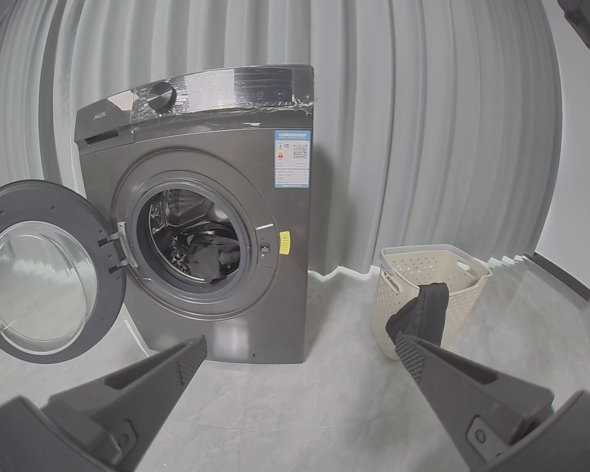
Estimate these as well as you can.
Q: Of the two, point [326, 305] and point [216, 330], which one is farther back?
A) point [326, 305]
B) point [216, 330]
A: A) point [326, 305]
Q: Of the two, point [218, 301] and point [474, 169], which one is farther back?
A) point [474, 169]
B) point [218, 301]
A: A) point [474, 169]
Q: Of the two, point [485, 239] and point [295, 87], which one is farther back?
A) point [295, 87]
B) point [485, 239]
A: B) point [485, 239]
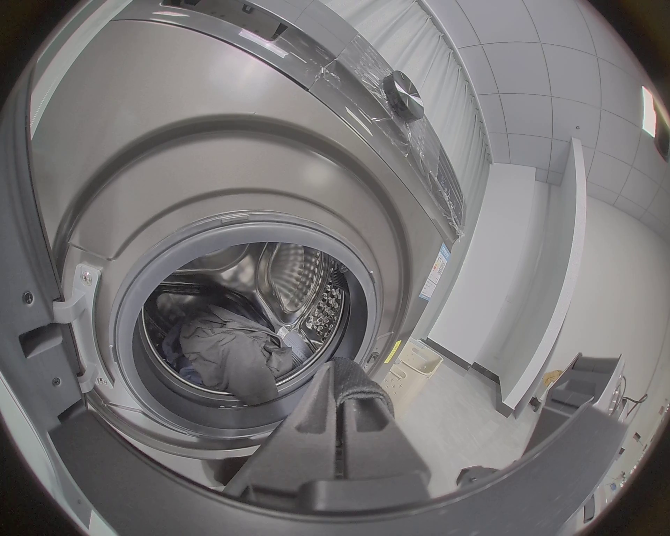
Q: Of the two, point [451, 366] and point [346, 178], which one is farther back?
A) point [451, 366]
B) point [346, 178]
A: A) point [451, 366]
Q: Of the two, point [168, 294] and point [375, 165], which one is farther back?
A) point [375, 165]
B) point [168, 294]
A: B) point [168, 294]
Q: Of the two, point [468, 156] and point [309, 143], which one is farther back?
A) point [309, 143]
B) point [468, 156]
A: B) point [468, 156]
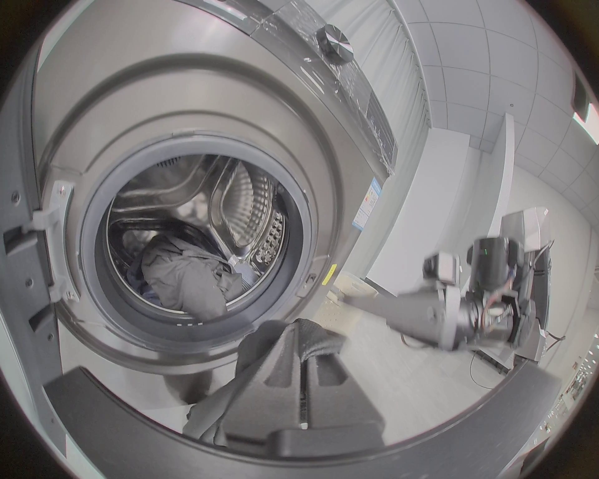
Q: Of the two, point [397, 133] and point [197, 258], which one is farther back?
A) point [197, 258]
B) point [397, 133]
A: B) point [397, 133]
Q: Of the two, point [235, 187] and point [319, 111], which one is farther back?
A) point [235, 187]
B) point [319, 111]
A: A) point [235, 187]
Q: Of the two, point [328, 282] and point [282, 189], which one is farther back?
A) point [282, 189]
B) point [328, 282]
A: B) point [328, 282]
